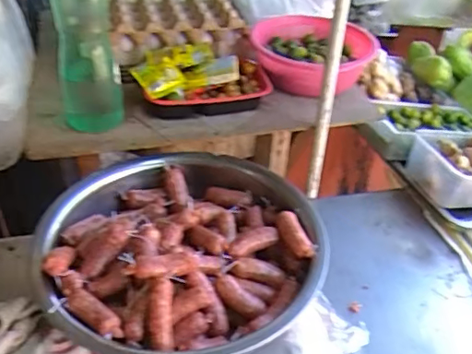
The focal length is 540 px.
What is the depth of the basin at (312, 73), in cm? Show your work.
Endpoints: (249, 33), (380, 48)
Physical size ≈ 25.7 cm
Size in the image = √((380 - 249)² + (48 - 33)²) = 132 px
Distance from the camera = focal length × physical size / size in the image = 540 × 25.7 / 132 = 105.1 cm
